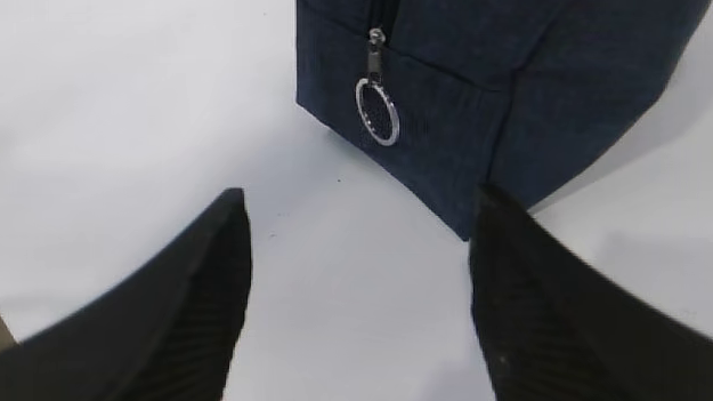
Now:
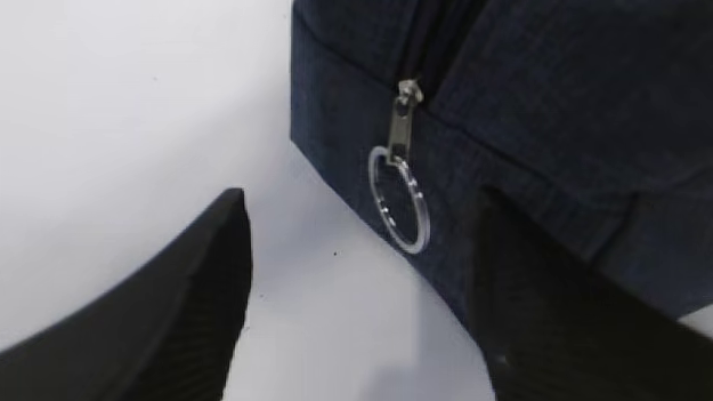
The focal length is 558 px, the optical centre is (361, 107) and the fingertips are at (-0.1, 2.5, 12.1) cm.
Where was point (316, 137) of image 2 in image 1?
[318, 86]
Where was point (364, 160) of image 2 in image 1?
[353, 91]
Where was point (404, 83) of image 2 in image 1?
[372, 31]
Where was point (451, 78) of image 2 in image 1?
[398, 20]
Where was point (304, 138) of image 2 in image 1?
[307, 93]
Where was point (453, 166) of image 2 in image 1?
[409, 81]
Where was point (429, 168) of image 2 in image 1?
[395, 86]
